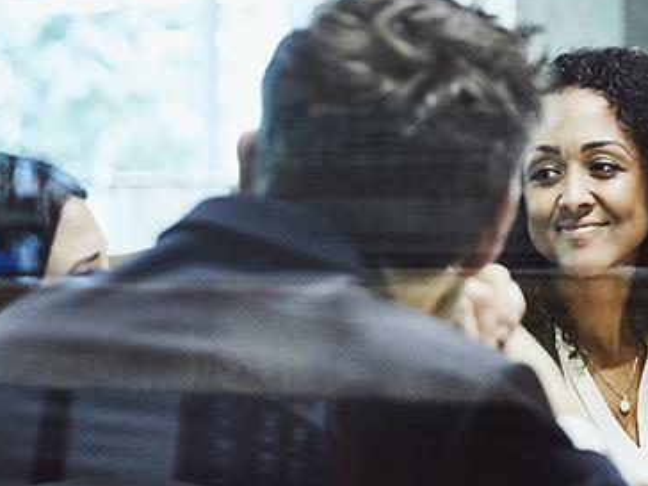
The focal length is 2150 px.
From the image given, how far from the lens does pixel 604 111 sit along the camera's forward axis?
7.63 feet

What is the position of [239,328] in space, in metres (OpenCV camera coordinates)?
(-0.07, 0.07, 1.75)

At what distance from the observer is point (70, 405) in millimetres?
1736

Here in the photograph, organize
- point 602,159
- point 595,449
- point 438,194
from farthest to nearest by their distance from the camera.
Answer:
point 602,159, point 438,194, point 595,449

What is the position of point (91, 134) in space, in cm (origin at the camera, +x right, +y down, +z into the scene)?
(-22, -10, 209)

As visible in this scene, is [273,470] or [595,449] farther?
[273,470]

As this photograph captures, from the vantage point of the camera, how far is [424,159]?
5.86 feet

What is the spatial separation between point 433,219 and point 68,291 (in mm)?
309

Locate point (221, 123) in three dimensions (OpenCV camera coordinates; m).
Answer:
(-0.09, -0.11, 1.99)

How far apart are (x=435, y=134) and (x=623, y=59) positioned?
679mm

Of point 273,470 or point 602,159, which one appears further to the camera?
point 602,159

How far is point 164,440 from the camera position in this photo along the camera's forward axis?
1.86 meters

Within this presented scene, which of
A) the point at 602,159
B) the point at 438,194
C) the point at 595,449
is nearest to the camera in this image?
the point at 595,449

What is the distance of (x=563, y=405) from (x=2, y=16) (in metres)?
0.80

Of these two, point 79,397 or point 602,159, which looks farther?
point 602,159

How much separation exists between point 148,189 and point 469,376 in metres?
0.60

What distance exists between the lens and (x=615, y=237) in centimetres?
234

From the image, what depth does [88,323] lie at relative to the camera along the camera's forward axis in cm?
179

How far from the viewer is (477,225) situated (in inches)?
73.1

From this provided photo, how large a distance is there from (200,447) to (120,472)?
0.24 ft

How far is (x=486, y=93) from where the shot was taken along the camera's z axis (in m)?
1.78

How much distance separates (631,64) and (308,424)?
2.57 ft

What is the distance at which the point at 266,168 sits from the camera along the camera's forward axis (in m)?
1.80
